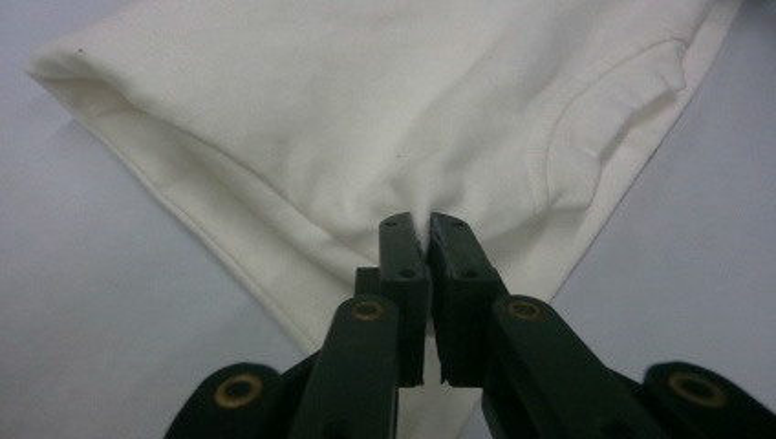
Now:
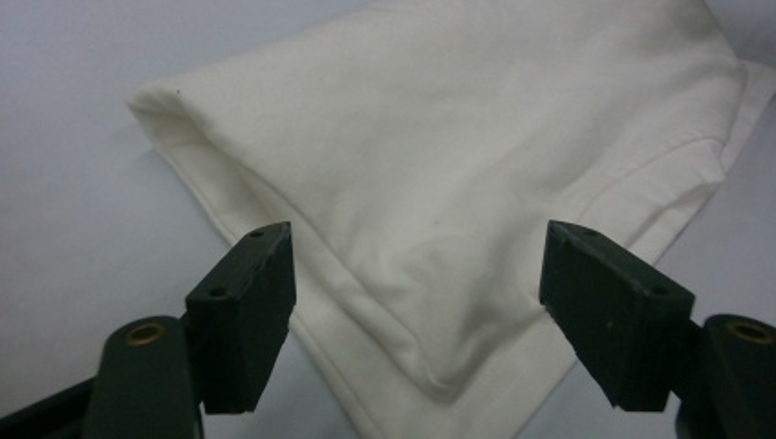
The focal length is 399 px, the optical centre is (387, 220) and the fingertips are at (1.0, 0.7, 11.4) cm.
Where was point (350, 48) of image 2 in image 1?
out of view
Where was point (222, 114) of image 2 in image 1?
[138, 70]
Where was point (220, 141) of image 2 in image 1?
[143, 102]
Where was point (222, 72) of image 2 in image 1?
[130, 24]
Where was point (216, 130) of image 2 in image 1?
[136, 90]
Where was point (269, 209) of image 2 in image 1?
[216, 171]
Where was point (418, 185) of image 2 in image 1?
[376, 124]
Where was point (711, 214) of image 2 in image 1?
[695, 114]
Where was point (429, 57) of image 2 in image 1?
out of view
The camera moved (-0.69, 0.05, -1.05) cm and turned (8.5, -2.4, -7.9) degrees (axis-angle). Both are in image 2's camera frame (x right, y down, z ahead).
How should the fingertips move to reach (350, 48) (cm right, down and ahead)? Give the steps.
Same point in image 1: out of view, so can't triangulate
Depth by eye ≈ 16.3 cm
Right of the camera = (x - centre x) · depth / focal length = (350 - 387) · 16.3 / 399 = -1.5 cm
Down from the camera = (y - centre y) · depth / focal length = (48 - 220) · 16.3 / 399 = -7.0 cm
From the fingertips = (right, down, depth) - fingertips = (-1.5, -7.0, 16.3) - (1.0, 0.7, 11.4) = (-2.5, -7.7, 4.9) cm
Between the fingers? no
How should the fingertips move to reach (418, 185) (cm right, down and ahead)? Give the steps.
Same point in image 1: (376, 124)
Lens distortion: small
Corrected for the turn = (376, 124) rotated by (-8.5, 2.4, 7.9) degrees = (402, 185)
Disparity in x = 402 - 418 = -16 px
Pixels from centre = 402 - 387 = 15 px
Depth = (focal length · move right - pixels from centre · move ahead) / disparity = (399 · (-0.69) - 15 · (-1.05)) / (-16) = (-275.31 - (-15.75)) / (-16) = -259.56 / (-16) = 16.2 cm
Right of the camera = (x - centre x) · depth / focal length = (418 - 387) · 16.2 / 399 = 1.3 cm
Down from the camera = (y - centre y) · depth / focal length = (185 - 220) · 16.2 / 399 = -1.4 cm
From the fingertips = (right, down, depth) - fingertips = (1.3, -1.4, 16.2) - (1.0, 0.7, 11.4) = (0.3, -2.1, 4.8) cm
Between the fingers? no
